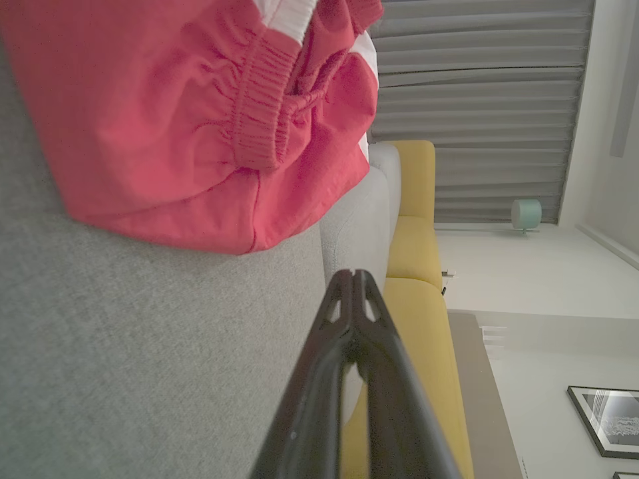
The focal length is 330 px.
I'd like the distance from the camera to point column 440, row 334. 4.2 feet
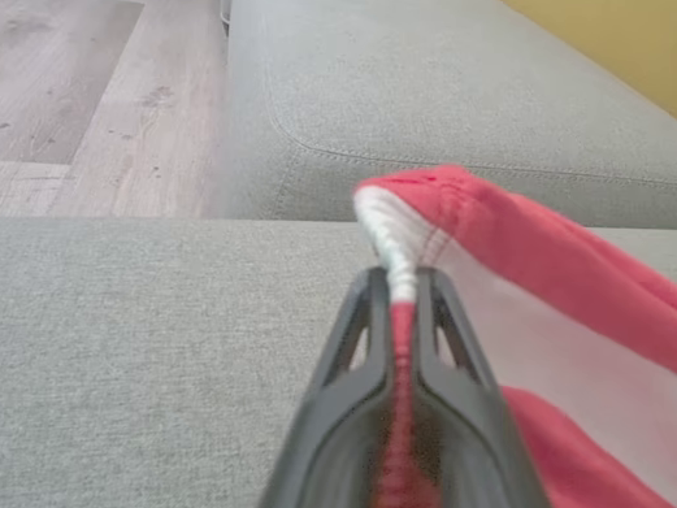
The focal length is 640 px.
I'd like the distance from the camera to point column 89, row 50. 5.5 feet
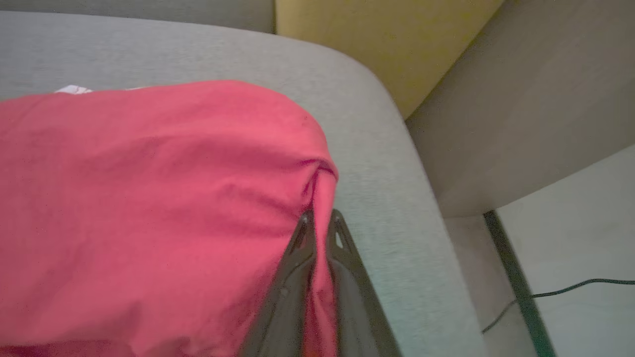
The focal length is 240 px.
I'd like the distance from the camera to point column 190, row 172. 0.5 feet
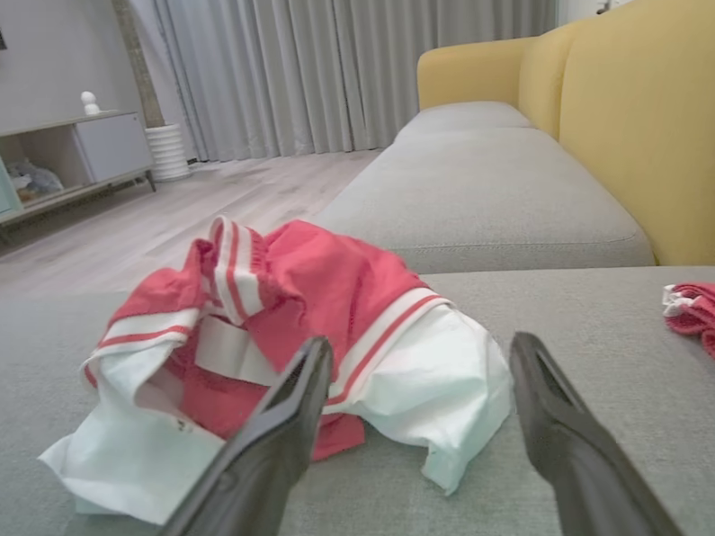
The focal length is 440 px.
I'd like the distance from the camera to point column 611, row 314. 1.0 feet
